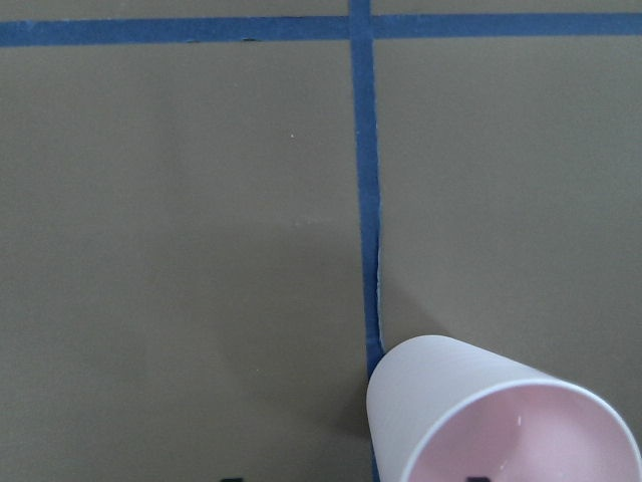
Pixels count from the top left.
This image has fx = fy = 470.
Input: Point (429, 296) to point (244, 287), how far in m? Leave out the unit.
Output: 0.083
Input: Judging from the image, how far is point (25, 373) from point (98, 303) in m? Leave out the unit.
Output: 0.042
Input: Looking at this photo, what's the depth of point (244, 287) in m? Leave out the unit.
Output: 0.202
